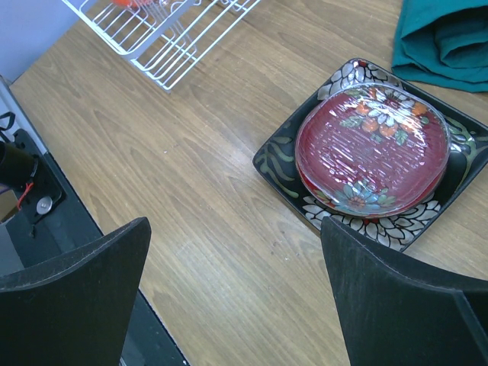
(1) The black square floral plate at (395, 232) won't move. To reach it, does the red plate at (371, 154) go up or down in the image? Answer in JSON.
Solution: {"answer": "down"}
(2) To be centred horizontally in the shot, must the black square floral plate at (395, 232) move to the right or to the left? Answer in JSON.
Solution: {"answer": "left"}
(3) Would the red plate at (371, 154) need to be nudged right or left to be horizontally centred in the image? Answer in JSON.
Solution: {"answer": "left"}
